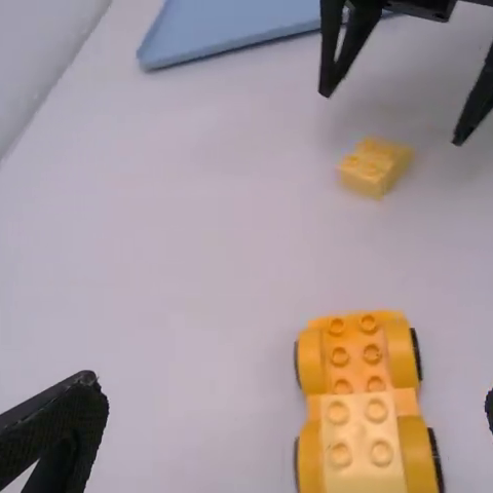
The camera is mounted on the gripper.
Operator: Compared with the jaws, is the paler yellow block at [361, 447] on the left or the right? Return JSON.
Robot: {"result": "right"}
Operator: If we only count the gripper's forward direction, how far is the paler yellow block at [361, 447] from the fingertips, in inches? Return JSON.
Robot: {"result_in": 1.5}
